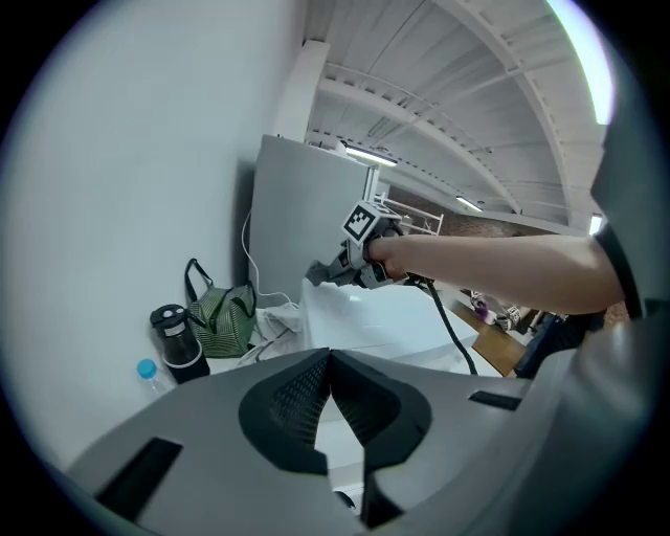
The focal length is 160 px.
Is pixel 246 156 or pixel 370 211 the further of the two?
pixel 246 156

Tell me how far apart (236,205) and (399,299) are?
30.20 inches

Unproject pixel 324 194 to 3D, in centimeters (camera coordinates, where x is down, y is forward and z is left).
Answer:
(-31.7, 68.7, 5.3)

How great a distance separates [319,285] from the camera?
40.8cm

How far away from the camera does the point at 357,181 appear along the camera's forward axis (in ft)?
2.39

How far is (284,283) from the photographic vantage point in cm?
71.3

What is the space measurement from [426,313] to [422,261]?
0.765 feet

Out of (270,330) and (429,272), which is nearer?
(429,272)

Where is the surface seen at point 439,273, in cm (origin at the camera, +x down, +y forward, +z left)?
(1.4, 19.5, -14.3)

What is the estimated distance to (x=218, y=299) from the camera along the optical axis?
39.3cm

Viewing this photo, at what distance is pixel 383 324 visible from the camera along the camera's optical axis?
0.30 metres

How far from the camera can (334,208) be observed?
0.72m

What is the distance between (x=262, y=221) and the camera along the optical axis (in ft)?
2.03

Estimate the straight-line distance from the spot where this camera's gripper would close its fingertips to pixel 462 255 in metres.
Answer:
0.17

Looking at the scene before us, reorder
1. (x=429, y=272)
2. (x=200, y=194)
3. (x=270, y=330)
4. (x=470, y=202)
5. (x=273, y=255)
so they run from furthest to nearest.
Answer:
(x=470, y=202) > (x=273, y=255) > (x=270, y=330) > (x=200, y=194) > (x=429, y=272)

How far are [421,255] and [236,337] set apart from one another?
479 mm

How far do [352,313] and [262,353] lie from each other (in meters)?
0.32

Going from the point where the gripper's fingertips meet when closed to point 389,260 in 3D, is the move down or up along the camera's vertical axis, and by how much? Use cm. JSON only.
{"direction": "up", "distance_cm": 5.9}

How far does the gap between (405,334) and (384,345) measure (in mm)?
63

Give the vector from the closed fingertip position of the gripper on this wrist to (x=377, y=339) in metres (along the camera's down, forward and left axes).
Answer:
(0.080, 0.145, -0.065)

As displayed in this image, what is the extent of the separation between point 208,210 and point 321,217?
45.9 cm

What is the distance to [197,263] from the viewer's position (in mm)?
395

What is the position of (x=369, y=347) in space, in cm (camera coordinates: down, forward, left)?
(13.6, 23.6, -5.4)

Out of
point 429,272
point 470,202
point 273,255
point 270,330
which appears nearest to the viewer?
point 429,272

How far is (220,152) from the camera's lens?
40.8 cm

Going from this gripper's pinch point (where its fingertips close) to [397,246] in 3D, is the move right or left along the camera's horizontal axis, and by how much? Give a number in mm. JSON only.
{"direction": "right", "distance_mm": 85}

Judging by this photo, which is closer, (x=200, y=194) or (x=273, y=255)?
(x=200, y=194)
